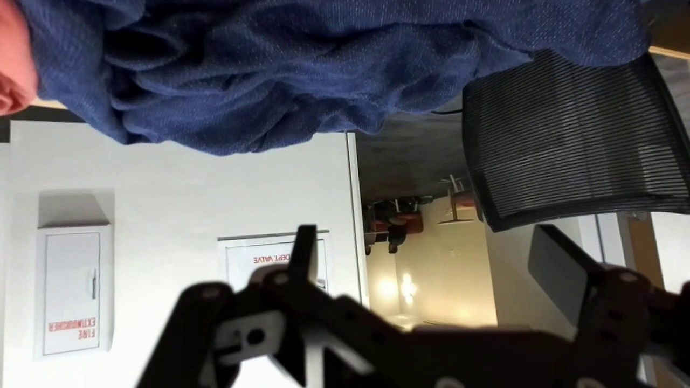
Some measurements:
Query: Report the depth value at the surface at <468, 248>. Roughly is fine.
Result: 519 cm
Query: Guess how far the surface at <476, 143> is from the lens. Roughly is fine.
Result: 102 cm
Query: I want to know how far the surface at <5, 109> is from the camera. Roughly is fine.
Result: 41 cm
